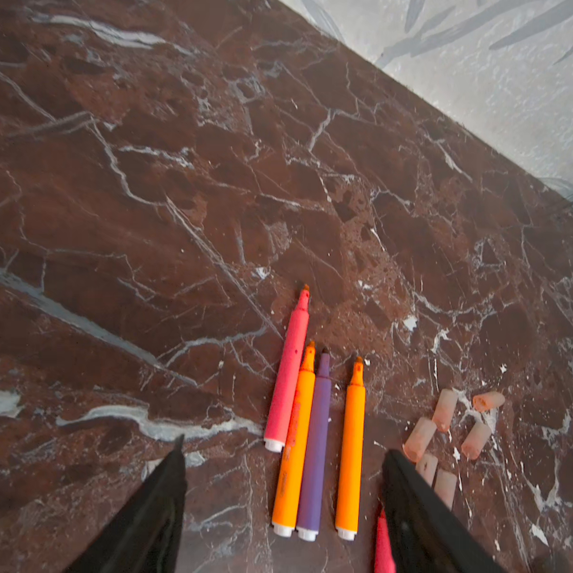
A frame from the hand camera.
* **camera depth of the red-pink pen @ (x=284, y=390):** 235 millimeters
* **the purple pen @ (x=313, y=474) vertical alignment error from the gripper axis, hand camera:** Down by 121 millimeters
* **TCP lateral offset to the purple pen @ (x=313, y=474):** Right by 21 millimeters
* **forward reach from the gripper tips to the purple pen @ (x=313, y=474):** 82 millimeters
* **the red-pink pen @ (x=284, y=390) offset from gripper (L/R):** Right by 2 millimeters
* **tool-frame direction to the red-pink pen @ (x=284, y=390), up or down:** Down
